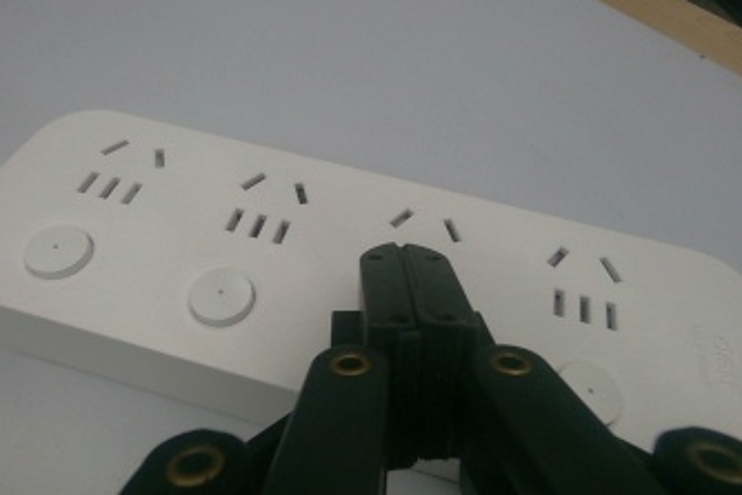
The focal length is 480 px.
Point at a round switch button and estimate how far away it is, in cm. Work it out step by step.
Position in the image: (61, 247)
Endpoints: (25, 253), (92, 253)
Apparent span = 92 - 25 = 67 px
Actual span ≈ 1.6 cm
Distance from the camera = focal length · actual span / apparent span = 480 · 1.6 / 67 = 11.5 cm
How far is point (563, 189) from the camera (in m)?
0.18
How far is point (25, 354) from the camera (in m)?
0.13
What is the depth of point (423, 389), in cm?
7.6
